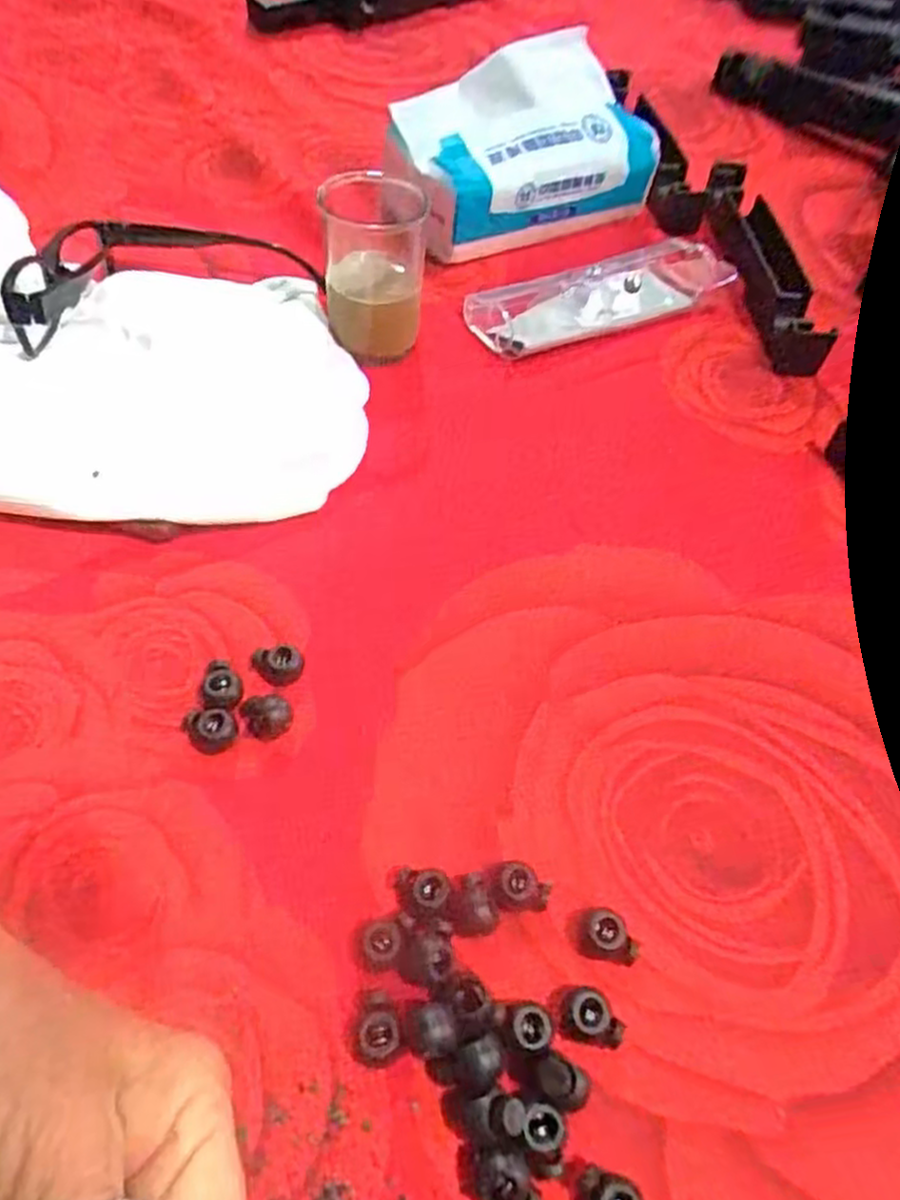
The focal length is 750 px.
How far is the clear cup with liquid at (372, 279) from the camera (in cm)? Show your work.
Edge pixels: (372, 170), (372, 365)
True size ≈ 10.1 cm
Apparent size = 365 - 170 = 195 px
Depth = focal length * true size / apparent size = 750 * 10.1 / 195 = 38.8 cm
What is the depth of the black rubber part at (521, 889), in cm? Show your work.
Edge pixels: (487, 887), (550, 887)
True size ≈ 2.1 cm
Apparent size = 550 - 487 = 63 px
Depth = focal length * true size / apparent size = 750 * 2.1 / 63 = 25.0 cm
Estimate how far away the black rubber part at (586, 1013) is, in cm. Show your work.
Edge pixels: (558, 1024), (623, 1024)
True size ≈ 2.0 cm
Apparent size = 623 - 558 = 65 px
Depth = focal length * true size / apparent size = 750 * 2.0 / 65 = 23.1 cm
